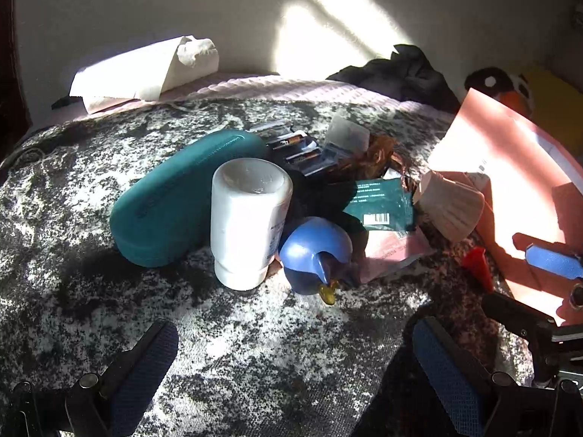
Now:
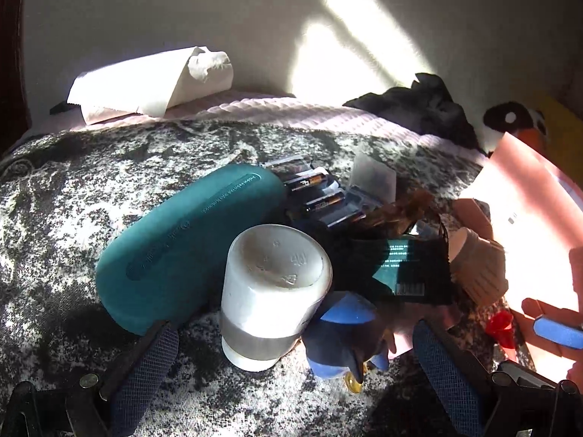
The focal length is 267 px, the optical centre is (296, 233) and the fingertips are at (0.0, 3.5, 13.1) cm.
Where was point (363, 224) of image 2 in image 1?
[337, 172]
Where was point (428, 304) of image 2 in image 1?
[395, 232]
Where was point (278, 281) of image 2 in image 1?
[249, 191]
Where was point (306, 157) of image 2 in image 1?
[287, 123]
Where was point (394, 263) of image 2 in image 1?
[361, 198]
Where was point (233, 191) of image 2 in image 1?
[220, 148]
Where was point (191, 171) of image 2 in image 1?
[186, 141]
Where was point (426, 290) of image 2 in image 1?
[391, 219]
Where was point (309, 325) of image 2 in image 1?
[282, 239]
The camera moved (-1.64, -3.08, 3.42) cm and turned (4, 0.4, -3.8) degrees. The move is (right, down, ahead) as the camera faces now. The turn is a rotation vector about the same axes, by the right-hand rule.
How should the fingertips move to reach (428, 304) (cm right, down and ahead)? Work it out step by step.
Same point in image 1: (395, 232)
Lens distortion: too large to triangulate
Estimated depth ≈ 16.1 cm
Right of the camera ≈ 8.9 cm
Down from the camera ≈ 4.8 cm
From the fingertips = (right, down, depth) - fingertips = (8.9, 4.8, 16.1) - (0.0, 3.5, 13.1) = (8.9, 1.3, 3.0) cm
Would closing now pinch that exact spot? no
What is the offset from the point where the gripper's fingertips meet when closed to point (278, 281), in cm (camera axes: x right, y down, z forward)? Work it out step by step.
Same point in image 1: (249, 191)
Lens distortion: small
Corrected for the turn = (249, 191) rotated by (-4, -0.4, 3.8) degrees = (250, 207)
Parallax in y = 207 - 281 = -74 px
Pixels from centre = 207 - 233 = -26 px
Depth = (focal length · move down - pixels from centre · move ahead) / parallax = (267 · (-3.08) - (-26) · 3.42) / (-74) = (-822.36 - (-88.92)) / (-74) = -733.44 / (-74) = 9.9 cm
Right of the camera = (x - centre x) · depth / focal length = (278 - 296) · 9.9 / 267 = -0.7 cm
Down from the camera = (y - centre y) · depth / focal length = (281 - 233) · 9.9 / 267 = 1.8 cm
From the fingertips = (right, down, depth) - fingertips = (-0.7, 1.8, 9.9) - (0.0, 3.5, 13.1) = (-0.7, -1.7, -3.2) cm
Would closing now pinch that exact spot? no
